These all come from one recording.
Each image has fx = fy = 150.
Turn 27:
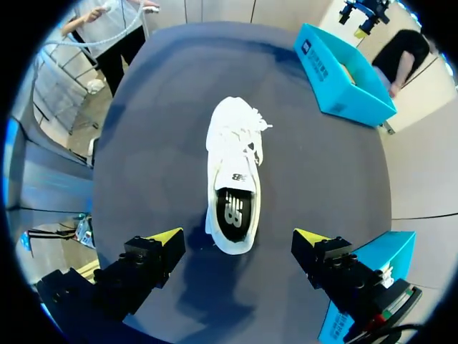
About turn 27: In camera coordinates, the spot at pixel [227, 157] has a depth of 0.208 m.
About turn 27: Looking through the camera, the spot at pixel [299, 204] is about 0.306 m away.
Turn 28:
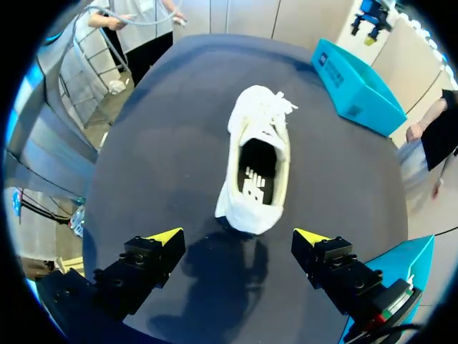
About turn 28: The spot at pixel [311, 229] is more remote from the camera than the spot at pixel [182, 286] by 0.051 m.
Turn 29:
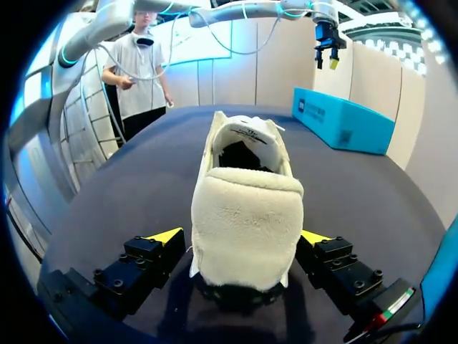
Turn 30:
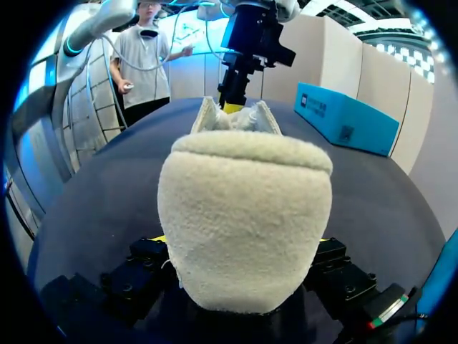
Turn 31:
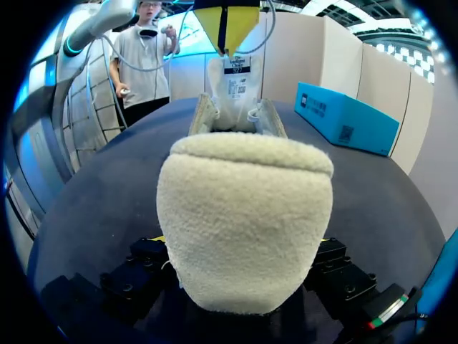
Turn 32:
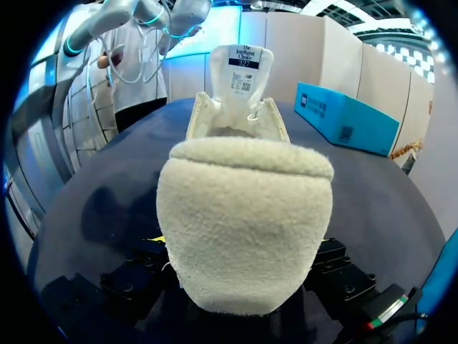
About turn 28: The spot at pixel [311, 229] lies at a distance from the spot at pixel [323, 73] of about 0.530 m.
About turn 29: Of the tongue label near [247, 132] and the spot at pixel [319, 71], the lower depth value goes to the tongue label near [247, 132].
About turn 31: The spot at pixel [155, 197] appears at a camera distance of 0.175 m.
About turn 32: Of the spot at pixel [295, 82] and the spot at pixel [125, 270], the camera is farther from the spot at pixel [295, 82].
